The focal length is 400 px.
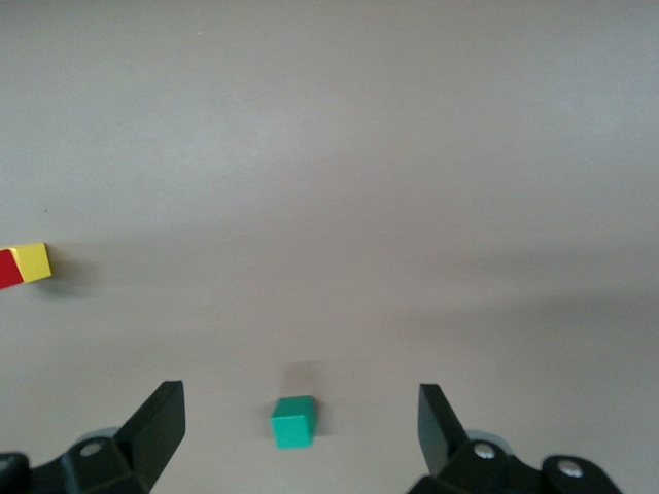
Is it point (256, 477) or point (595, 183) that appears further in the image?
point (256, 477)

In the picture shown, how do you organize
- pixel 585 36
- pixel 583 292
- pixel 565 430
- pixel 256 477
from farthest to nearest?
pixel 256 477, pixel 565 430, pixel 583 292, pixel 585 36

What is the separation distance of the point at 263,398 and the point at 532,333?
38.7 centimetres

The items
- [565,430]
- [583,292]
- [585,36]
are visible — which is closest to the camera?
[585,36]

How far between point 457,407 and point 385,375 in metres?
0.11

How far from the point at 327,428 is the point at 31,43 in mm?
664

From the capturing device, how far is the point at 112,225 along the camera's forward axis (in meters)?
0.56

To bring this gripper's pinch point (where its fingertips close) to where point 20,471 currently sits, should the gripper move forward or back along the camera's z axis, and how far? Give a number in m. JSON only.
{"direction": "back", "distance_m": 0.066}

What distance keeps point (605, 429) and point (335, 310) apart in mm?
405

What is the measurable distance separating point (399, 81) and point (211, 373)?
18.73 inches

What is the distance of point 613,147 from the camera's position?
474 mm

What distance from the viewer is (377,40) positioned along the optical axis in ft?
1.57

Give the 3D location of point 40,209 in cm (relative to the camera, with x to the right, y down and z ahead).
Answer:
(-41.6, -5.6, 56.3)

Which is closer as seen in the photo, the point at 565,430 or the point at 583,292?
the point at 583,292

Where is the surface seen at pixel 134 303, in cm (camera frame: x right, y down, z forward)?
(-28.7, 7.9, 57.5)

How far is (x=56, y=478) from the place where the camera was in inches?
3.98

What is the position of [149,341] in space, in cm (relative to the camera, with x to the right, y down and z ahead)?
(-26.9, 13.7, 58.4)

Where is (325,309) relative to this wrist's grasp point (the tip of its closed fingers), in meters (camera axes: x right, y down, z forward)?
(0.002, 0.023, 0.384)

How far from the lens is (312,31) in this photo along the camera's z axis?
48.5 centimetres

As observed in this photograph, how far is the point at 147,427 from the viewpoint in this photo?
11.9 cm

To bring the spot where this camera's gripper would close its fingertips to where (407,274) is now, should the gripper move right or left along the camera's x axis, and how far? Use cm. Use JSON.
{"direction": "right", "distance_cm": 11.0}

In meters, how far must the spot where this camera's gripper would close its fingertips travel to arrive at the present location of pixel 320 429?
0.47

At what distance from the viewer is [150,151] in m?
0.53

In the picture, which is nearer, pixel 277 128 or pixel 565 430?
pixel 277 128

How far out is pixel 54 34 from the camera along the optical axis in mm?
516

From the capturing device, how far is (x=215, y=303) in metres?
0.56

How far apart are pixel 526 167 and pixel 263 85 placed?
34.4 centimetres
